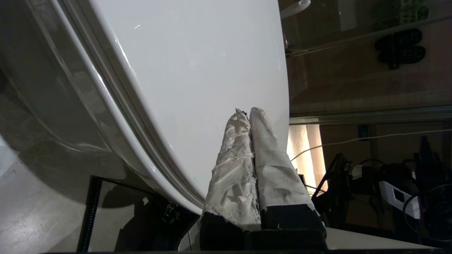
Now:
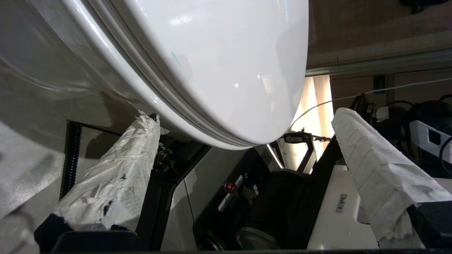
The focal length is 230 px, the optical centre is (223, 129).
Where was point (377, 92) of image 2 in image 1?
[362, 140]
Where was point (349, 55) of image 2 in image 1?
[335, 106]
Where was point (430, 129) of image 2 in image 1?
[395, 189]
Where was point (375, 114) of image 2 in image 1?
[351, 171]
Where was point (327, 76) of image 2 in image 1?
[317, 125]
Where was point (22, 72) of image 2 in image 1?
[61, 139]
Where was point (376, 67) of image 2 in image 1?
[359, 117]
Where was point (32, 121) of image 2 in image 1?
[64, 178]
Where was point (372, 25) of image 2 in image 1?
[356, 77]
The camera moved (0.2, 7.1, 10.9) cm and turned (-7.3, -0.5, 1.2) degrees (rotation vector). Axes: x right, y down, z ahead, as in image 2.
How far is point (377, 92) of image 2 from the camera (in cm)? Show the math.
Match in image 1: (362, 140)
Lens distortion: small
Corrected for the turn = (362, 140) rotated by (7.3, 0.5, -1.2) degrees = (365, 108)
Disparity in y = 108 - 92 = 16 px
Pixels from centre = 108 - 129 = -21 px
Depth = (focal length × move down - pixels from centre × move ahead) / disparity = (230 × 7.1 - (-21) × 10.9) / 16 = (1633 - (-228.9)) / 16 = 1861.9 / 16 = 116.4 cm
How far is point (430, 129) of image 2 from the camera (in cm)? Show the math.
Match in image 1: (395, 189)
Lens distortion: too large to triangulate
Depth ≈ 50.6 cm
